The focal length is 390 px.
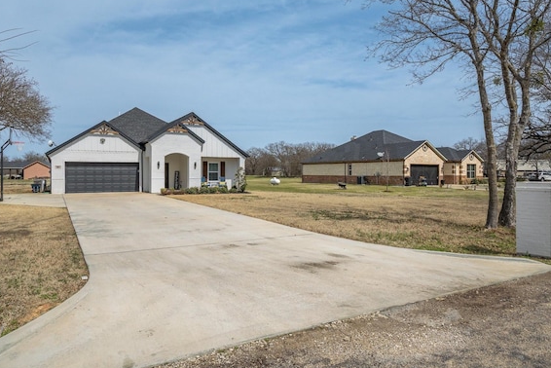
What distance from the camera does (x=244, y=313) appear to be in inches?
173

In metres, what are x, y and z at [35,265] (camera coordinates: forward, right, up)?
(6.41, -3.98, -1.35)

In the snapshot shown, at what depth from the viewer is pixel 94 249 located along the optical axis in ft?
25.9

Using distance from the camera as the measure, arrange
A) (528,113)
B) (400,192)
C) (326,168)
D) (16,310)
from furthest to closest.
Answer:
(326,168)
(400,192)
(528,113)
(16,310)

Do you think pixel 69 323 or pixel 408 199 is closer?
pixel 69 323

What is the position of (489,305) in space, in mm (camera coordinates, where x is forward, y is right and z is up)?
(4830, 2591, -1471)

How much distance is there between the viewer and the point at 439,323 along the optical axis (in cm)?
419

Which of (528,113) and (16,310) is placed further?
(528,113)

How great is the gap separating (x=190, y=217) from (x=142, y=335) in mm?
9700

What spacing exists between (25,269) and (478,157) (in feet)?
184

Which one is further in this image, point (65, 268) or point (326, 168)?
point (326, 168)

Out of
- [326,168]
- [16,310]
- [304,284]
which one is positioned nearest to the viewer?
[16,310]

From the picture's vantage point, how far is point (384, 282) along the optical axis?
574cm

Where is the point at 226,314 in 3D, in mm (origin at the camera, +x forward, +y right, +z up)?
(4360, -549, -1459)

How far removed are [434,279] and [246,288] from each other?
285 centimetres

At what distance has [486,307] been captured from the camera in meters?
4.75

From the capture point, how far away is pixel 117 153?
27103 millimetres

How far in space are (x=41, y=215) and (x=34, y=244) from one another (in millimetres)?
6438

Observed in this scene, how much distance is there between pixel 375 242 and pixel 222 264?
13.0 ft

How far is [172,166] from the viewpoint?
29872 mm

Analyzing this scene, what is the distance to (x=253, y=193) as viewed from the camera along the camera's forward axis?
28.7 m

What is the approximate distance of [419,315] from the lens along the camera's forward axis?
4.42 meters

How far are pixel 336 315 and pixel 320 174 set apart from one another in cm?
4978
